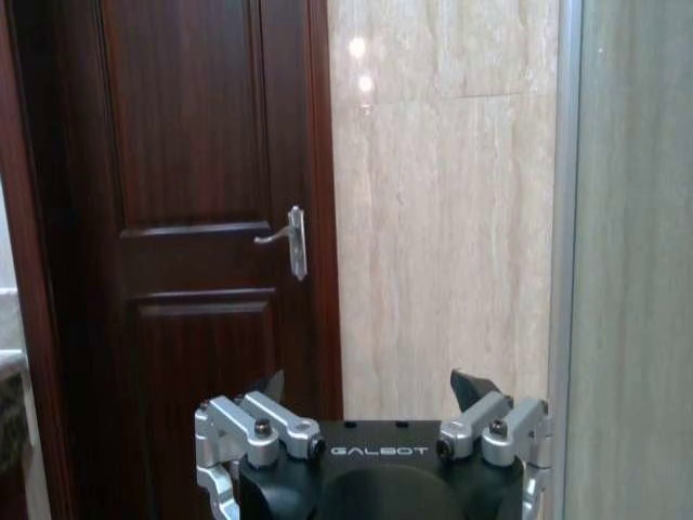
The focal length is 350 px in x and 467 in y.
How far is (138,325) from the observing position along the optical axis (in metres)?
1.032

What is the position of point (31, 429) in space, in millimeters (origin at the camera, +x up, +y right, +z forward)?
(-336, -875, 971)

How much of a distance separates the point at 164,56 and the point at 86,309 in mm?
589

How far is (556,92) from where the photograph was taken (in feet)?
2.560

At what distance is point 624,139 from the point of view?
2.428ft

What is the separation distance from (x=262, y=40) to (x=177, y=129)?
0.295 m

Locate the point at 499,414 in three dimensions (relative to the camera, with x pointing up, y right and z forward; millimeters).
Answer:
(-46, 63, 147)

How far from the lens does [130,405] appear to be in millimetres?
1068

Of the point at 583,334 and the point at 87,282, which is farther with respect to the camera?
the point at 87,282

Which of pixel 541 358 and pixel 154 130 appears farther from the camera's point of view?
pixel 154 130

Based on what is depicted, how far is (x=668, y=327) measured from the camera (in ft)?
2.384

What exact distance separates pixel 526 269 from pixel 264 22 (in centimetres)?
79.5

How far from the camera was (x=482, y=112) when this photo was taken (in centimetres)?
79.7

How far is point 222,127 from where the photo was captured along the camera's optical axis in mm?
946

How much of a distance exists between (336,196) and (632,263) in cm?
66.8

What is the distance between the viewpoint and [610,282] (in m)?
0.778

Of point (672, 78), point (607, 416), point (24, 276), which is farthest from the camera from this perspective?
point (24, 276)

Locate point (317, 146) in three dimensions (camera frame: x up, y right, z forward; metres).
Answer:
(0.207, -0.072, 0.812)

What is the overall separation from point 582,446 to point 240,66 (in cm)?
110.4

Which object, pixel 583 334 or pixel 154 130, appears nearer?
pixel 583 334

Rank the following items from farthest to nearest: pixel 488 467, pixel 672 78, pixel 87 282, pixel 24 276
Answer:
pixel 87 282 > pixel 24 276 > pixel 672 78 > pixel 488 467

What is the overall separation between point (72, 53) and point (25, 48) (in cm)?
9.4

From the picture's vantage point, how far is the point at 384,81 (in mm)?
810
